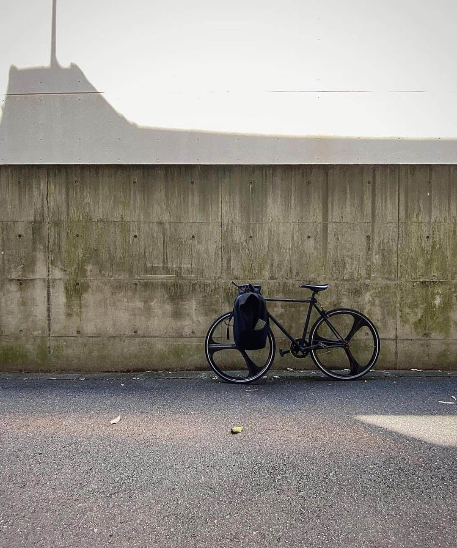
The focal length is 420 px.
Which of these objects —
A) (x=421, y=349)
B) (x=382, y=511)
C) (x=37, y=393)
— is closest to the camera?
(x=382, y=511)

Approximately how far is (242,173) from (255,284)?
4.66ft

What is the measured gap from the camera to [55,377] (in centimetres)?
516

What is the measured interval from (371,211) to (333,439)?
3.09 meters

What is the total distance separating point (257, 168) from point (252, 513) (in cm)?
401

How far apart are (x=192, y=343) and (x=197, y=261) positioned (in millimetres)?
1046

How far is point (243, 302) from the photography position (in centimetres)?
462

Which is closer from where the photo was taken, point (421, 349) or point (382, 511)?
point (382, 511)

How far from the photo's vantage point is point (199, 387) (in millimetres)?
4625

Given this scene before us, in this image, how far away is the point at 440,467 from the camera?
281 centimetres

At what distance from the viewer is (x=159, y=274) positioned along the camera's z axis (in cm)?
534

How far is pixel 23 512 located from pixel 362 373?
3795 mm

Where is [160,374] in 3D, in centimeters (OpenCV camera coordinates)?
(-85, 125, 522)

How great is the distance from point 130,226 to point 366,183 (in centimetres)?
304

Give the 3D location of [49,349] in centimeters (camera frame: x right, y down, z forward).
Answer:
(-231, 98, 539)

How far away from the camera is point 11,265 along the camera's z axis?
5.39 m

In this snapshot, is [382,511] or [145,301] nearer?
[382,511]

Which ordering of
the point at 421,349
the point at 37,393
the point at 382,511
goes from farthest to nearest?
the point at 421,349, the point at 37,393, the point at 382,511

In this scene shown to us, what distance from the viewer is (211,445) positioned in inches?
124

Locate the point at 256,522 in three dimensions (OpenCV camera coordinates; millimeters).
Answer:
(150, 1326, 2229)

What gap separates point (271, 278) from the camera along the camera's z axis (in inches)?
208

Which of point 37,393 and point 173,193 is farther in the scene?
point 173,193

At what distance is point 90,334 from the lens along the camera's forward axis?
5.37 metres
